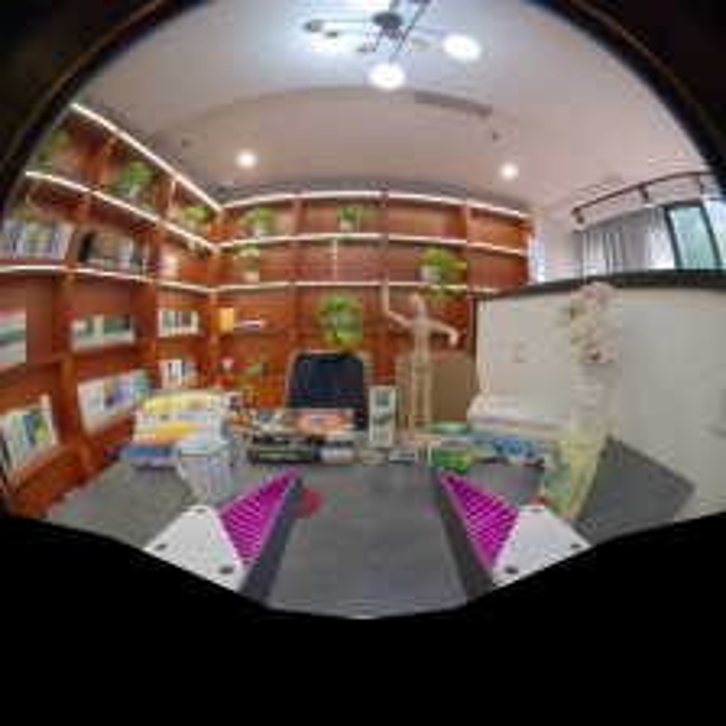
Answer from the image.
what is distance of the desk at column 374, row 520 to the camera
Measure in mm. 354
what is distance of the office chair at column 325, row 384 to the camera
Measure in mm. 1177
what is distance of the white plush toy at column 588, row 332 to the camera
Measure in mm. 420
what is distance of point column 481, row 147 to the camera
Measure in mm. 1534
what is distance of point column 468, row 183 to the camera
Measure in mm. 2127
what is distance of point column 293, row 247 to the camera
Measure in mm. 2323
